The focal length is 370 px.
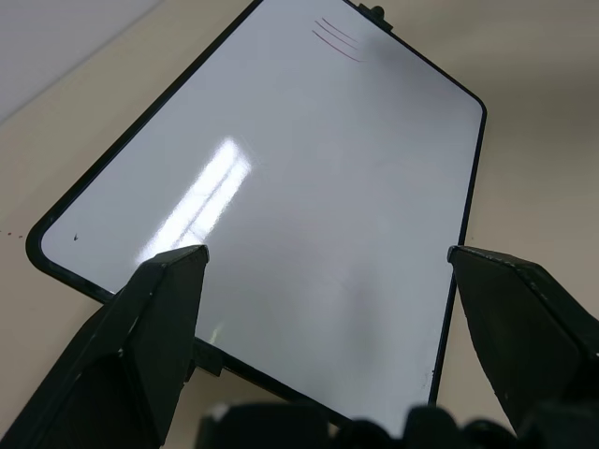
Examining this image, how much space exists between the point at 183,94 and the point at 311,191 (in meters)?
0.075

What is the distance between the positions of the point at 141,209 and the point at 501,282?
0.123 meters

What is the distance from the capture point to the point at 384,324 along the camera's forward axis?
17.6cm

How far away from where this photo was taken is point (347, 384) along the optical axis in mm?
155

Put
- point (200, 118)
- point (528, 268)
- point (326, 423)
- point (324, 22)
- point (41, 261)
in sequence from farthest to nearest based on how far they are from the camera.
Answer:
point (324, 22), point (200, 118), point (41, 261), point (528, 268), point (326, 423)

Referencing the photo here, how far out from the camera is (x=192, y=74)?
0.177 meters

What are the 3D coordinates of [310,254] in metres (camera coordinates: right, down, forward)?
(0.005, 0.013, 0.171)

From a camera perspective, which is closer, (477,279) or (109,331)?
(109,331)

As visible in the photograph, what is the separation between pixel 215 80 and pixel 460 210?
16.4 centimetres

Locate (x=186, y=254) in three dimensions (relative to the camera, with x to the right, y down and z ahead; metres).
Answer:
(-0.027, 0.007, 0.088)

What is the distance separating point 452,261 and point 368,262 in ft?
0.267

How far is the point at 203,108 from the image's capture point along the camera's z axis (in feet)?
0.565

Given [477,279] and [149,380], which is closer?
[149,380]

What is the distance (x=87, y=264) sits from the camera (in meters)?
0.126

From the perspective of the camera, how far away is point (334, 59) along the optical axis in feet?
0.769

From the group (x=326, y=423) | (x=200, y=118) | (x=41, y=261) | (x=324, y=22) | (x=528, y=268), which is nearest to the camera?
(x=326, y=423)

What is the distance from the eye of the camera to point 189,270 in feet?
0.286

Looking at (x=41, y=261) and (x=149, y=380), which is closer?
(x=149, y=380)

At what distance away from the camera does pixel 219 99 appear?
178 mm

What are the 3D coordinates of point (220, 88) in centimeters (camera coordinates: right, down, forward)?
(-3.9, -6.8, 18.1)

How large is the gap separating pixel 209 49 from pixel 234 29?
25mm

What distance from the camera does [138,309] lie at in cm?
6.4
